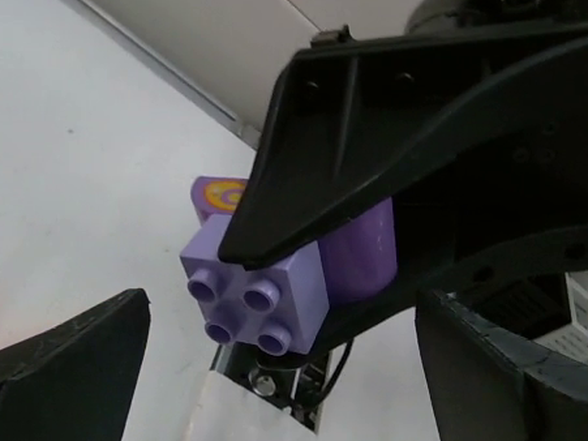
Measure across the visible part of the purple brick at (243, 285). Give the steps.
True size: about 4.2 cm
Opposite edges: (184, 267), (326, 311)
Size in pixels = sqrt((326 - 184)^2 + (311 - 267)^2) = 149 px
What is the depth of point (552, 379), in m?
0.079
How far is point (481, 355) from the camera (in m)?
0.096
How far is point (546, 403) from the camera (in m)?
0.071
